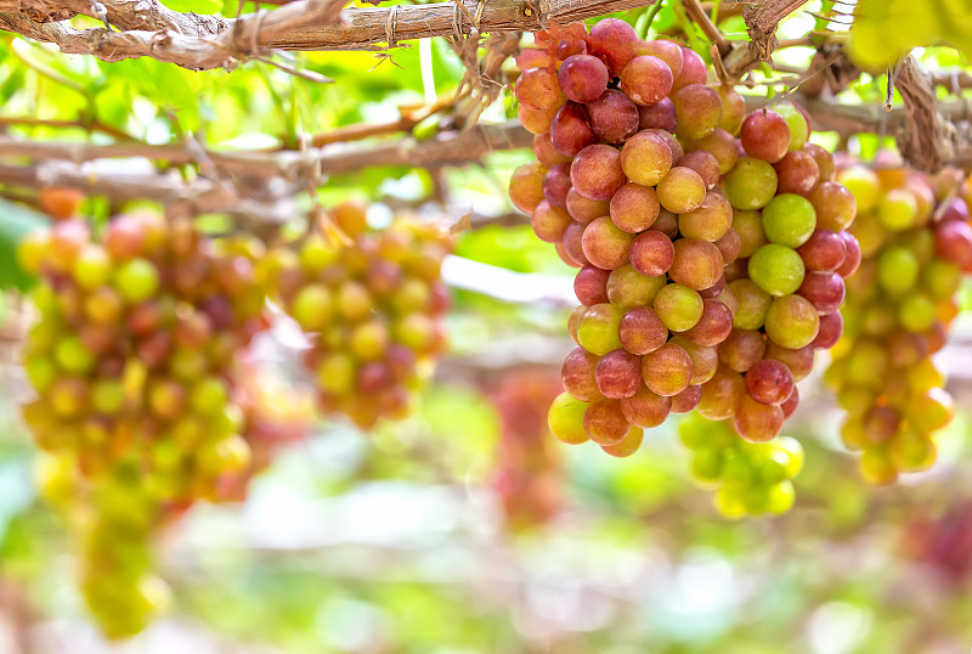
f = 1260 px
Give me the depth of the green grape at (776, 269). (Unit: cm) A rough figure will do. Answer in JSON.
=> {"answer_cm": 46}
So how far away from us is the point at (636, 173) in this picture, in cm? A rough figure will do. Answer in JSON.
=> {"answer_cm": 44}
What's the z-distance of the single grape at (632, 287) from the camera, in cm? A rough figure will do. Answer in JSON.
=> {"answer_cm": 45}
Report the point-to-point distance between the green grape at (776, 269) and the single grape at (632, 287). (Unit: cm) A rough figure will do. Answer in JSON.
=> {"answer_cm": 6}
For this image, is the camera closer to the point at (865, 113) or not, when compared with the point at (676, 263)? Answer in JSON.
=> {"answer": false}
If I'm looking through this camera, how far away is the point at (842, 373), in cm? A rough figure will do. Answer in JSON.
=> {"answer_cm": 61}
